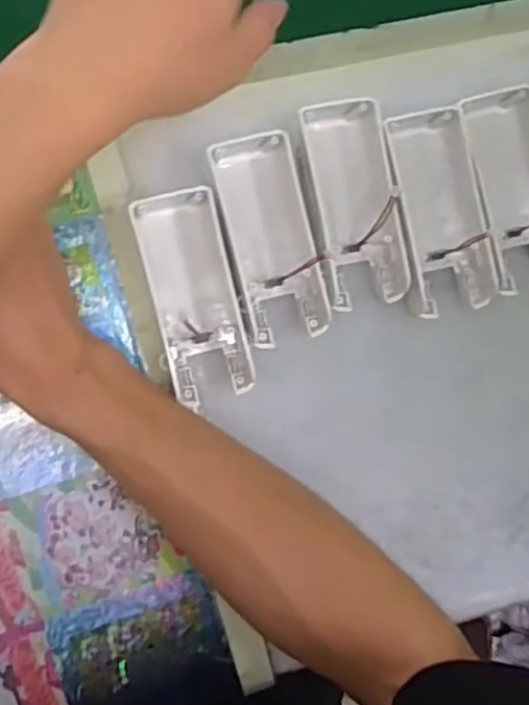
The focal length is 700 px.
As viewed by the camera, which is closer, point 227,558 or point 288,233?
point 227,558

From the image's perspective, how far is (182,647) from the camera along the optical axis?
0.389 metres

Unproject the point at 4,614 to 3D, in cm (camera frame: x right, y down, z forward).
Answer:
(-13.7, 13.8, 36.8)

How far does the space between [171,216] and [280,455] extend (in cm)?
14.6

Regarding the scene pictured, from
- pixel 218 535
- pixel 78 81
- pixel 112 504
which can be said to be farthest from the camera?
pixel 112 504

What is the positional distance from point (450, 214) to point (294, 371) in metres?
0.125

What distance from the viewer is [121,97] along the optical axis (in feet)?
0.850

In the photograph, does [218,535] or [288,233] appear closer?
[218,535]

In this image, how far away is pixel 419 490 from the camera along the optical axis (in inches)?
16.27

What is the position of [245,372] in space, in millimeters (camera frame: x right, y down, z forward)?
(-10, 10, 375)

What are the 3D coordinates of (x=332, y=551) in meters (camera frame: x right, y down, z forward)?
(0.031, 0.093, 0.342)

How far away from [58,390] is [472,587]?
10.26 inches

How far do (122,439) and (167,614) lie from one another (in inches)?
4.54

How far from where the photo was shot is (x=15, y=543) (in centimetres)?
36.8

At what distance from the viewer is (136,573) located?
1.253 feet

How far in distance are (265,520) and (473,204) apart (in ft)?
0.672

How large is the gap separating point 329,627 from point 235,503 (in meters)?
0.070

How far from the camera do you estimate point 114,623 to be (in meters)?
0.380

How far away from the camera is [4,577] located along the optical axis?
367 millimetres

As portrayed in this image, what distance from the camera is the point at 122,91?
25.8 cm

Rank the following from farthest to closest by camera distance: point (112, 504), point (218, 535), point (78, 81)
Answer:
point (112, 504) > point (218, 535) > point (78, 81)

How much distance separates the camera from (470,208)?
397mm

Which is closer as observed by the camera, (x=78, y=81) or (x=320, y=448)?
(x=78, y=81)
